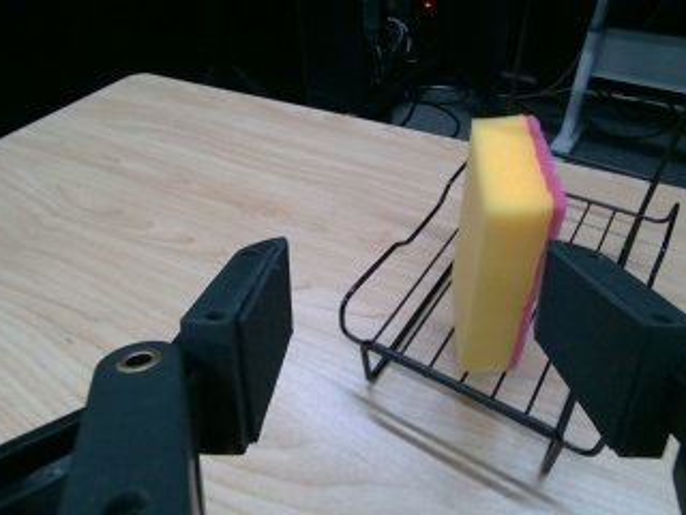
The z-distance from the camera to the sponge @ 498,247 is 17.8 cm.
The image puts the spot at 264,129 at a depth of 52.3 cm.
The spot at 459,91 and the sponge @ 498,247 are 184.3 cm apart.
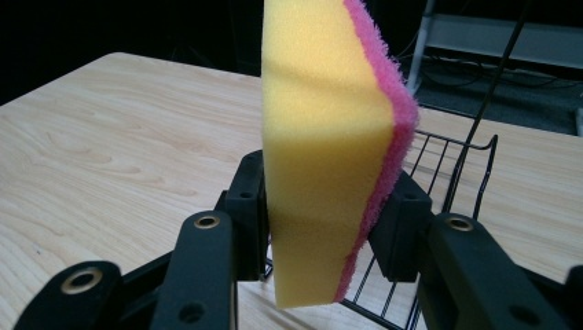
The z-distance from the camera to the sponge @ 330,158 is 5.4 cm.
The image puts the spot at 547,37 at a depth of 120.5 cm.
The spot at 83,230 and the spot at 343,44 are 31.8 cm apart.
